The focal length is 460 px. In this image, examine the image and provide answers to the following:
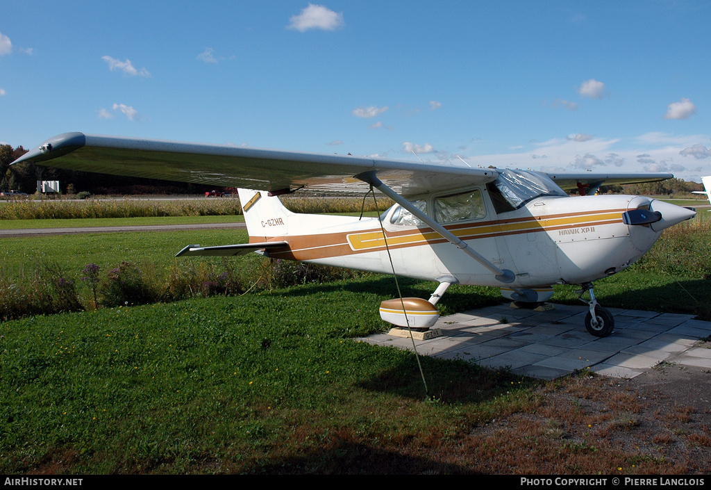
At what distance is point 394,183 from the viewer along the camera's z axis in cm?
700

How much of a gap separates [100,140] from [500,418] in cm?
406

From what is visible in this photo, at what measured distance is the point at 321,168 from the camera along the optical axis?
5.15 meters

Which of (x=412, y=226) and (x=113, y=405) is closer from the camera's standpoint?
(x=113, y=405)

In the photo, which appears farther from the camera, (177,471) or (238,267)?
(238,267)

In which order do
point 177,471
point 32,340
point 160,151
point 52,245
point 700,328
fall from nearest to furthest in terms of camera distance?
point 177,471 → point 160,151 → point 32,340 → point 700,328 → point 52,245

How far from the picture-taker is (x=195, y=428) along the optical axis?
3.87 m

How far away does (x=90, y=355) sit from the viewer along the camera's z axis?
543 centimetres

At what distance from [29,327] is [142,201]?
1150 inches

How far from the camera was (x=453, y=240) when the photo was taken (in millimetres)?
6699

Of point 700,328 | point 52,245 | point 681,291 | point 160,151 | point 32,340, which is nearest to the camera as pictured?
point 160,151

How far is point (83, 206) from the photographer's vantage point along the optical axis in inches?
1049

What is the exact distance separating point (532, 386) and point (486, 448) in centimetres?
147

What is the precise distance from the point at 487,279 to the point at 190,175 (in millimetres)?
4489

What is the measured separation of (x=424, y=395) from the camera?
15.0 feet

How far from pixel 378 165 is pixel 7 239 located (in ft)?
49.7

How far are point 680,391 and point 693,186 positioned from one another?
6828cm

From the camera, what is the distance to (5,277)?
323 inches

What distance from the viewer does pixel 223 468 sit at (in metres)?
3.31

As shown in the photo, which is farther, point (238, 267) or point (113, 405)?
point (238, 267)

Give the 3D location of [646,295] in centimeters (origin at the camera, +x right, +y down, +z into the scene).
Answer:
(594, 104, 935)

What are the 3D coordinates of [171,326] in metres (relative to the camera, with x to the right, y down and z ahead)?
(-2.64, 1.16, 6.56)

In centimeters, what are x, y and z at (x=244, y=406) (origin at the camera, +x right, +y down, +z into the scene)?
(-104, 151, 427)
